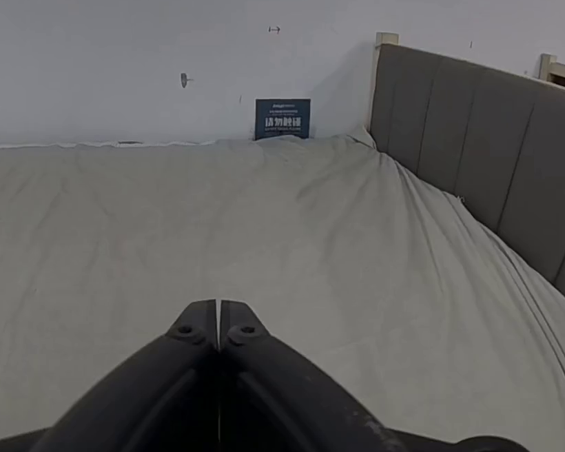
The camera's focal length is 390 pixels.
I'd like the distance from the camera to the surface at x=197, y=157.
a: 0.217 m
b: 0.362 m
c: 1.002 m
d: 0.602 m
c
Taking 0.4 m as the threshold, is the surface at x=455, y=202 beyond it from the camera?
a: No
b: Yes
b
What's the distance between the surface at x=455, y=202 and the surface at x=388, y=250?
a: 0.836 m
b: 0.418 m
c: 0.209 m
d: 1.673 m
c
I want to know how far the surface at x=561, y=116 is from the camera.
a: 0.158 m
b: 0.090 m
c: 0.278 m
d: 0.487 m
d
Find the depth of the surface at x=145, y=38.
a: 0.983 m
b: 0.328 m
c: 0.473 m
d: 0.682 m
a
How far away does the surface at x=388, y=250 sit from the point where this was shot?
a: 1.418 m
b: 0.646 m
b
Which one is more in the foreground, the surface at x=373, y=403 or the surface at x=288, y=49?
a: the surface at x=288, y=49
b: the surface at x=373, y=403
b
